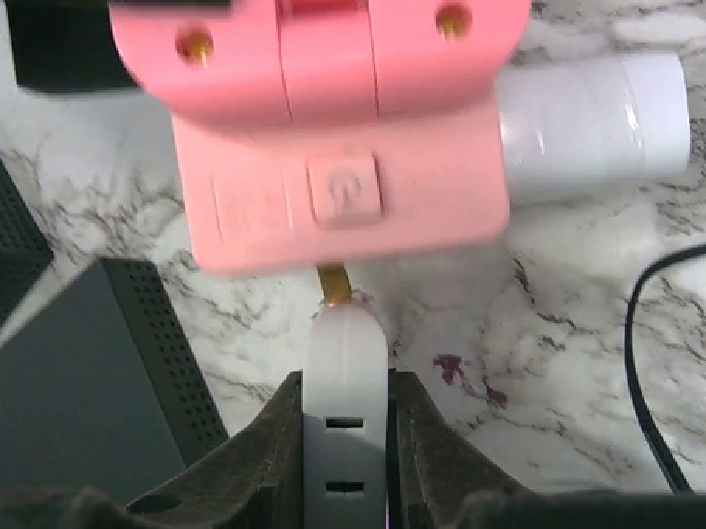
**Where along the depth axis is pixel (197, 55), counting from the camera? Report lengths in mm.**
Approximately 99 millimeters

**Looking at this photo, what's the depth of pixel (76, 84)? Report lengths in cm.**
Approximately 17.3 centimeters

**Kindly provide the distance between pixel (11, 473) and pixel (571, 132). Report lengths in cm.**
Approximately 24.2 centimeters

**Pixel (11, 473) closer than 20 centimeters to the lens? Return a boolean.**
False

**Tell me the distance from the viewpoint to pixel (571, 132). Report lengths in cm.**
Approximately 13.6 centimeters

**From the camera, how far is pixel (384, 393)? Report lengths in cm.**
Approximately 11.4 centimeters

